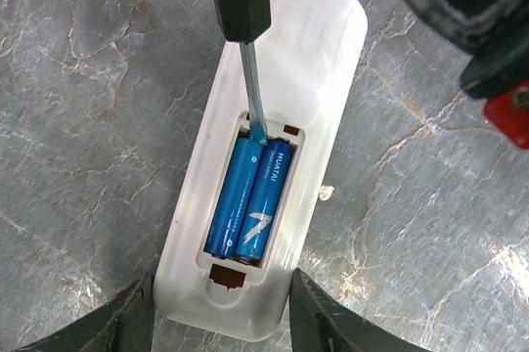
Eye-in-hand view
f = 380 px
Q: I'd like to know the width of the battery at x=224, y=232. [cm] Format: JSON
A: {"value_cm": 1.0}
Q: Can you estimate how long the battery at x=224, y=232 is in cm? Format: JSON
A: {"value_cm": 4.4}
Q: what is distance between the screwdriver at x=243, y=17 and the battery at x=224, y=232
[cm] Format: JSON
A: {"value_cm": 7.1}
